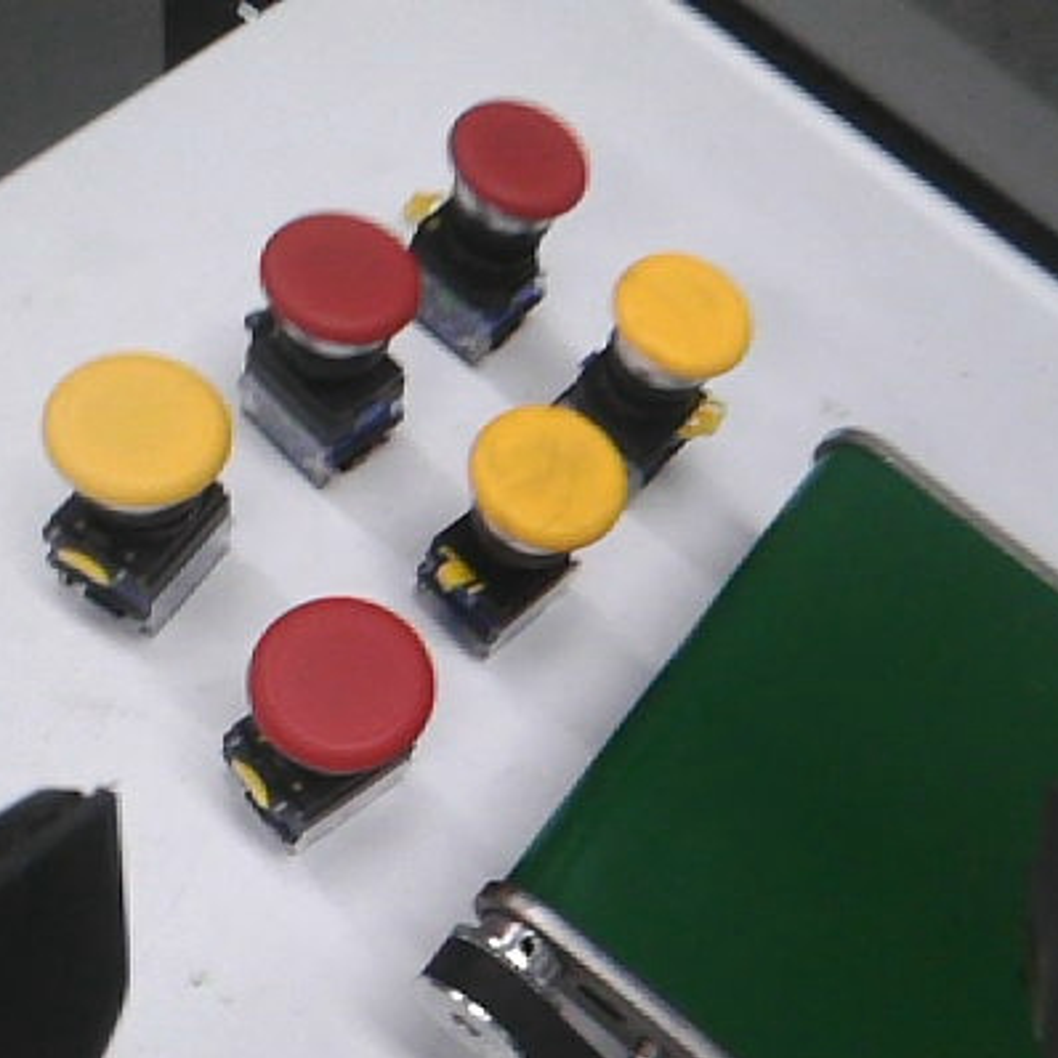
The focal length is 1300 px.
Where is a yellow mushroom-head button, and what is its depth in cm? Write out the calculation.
Position in the image: (681, 312)
Edges: (629, 271), (740, 357)
Apparent size = sqrt((740 - 629)^2 + (357 - 271)^2) = 140 px
True size: about 3.6 cm
Depth = focal length * true size / apparent size = 1300 * 3.6 / 140 = 33.4 cm
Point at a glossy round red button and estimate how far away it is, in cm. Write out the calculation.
Position in the image: (517, 152)
Edges: (453, 160), (586, 160)
Apparent size = 586 - 453 = 133 px
True size: about 3.5 cm
Depth = focal length * true size / apparent size = 1300 * 3.5 / 133 = 34.2 cm
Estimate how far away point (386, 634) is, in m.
0.27
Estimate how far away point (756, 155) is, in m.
0.47
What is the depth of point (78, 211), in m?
0.38
